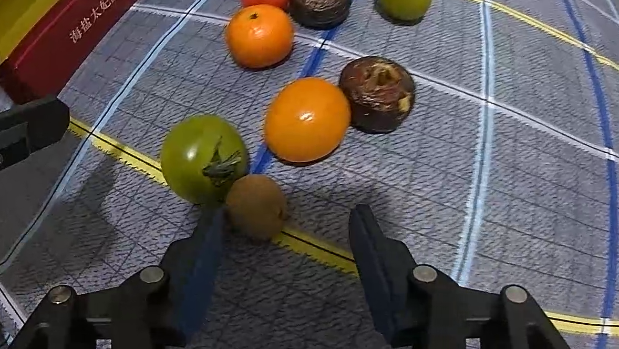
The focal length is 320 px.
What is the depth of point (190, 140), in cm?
12.2
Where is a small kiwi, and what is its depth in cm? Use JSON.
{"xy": [257, 209], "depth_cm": 11.8}
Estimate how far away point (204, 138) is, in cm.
12.2
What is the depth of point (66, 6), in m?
0.170
